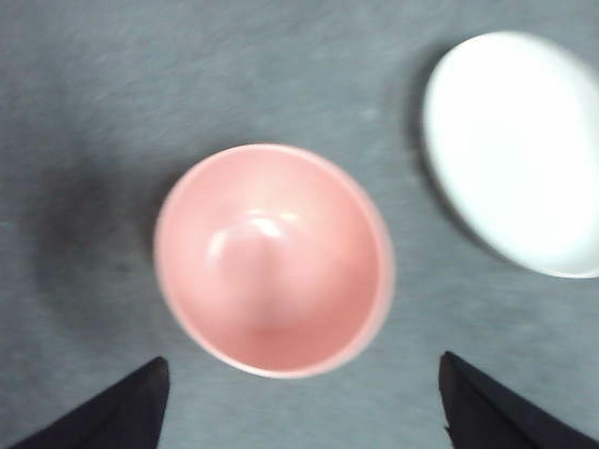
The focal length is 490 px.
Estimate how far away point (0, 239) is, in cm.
25.8
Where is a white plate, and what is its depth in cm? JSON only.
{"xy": [533, 143], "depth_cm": 40.0}
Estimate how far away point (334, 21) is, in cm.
37.4
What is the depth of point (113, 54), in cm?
30.6
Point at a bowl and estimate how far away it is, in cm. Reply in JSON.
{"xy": [274, 255], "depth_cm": 30.1}
